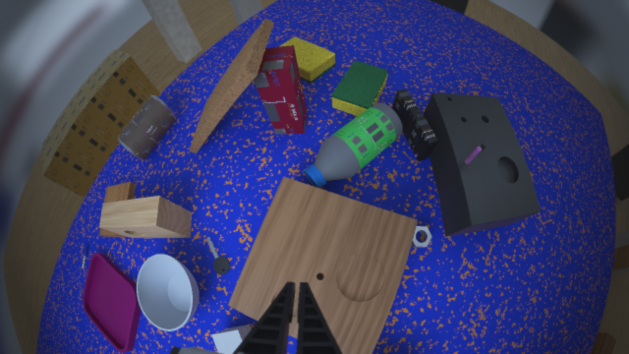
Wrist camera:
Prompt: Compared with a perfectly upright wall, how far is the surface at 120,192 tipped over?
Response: 90°

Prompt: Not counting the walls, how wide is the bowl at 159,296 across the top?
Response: 3.9 inches

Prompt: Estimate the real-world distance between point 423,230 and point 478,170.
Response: 4.0 inches

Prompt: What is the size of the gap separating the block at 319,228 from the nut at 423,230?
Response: 0.2 inches

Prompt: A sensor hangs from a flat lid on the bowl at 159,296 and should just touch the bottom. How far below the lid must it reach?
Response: 1.8 inches

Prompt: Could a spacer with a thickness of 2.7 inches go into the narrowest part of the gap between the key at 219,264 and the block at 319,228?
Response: no

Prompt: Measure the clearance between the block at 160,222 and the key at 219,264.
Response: 1.3 inches

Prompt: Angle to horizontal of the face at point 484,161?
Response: 0°

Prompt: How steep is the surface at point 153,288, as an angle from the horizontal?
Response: 63°

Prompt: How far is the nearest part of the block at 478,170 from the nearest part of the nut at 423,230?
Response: 1.0 inches

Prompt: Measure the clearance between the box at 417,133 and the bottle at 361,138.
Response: 0.7 inches

